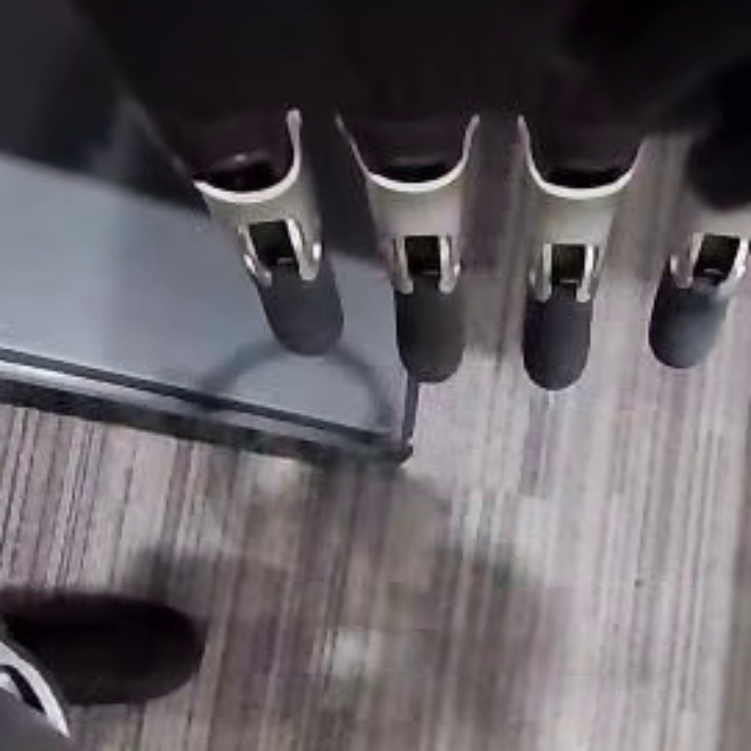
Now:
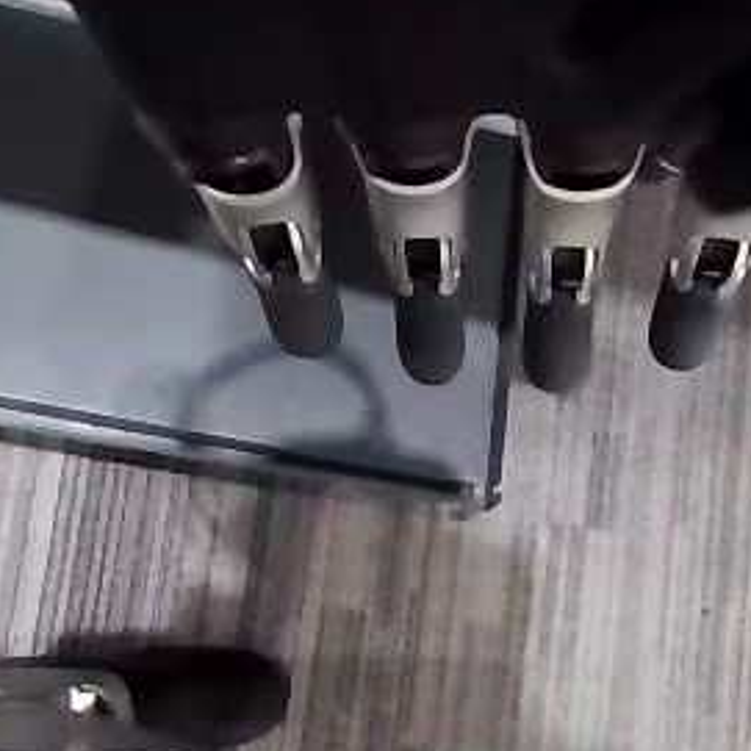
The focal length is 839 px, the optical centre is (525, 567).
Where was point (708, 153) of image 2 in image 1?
on the gripper
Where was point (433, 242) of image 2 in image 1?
on the gripper
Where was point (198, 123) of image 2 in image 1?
on the gripper
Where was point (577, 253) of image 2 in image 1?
on the gripper
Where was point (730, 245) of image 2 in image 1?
on the gripper
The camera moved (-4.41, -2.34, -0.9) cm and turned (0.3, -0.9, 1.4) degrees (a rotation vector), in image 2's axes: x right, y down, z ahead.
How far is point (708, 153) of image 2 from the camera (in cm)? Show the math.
In image 1: it moves with the camera, so can't triangulate
Estimated depth ≈ 7.1 cm
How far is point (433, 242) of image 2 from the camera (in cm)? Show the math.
In image 1: it moves with the camera, so can't triangulate
Estimated depth ≈ 13.7 cm
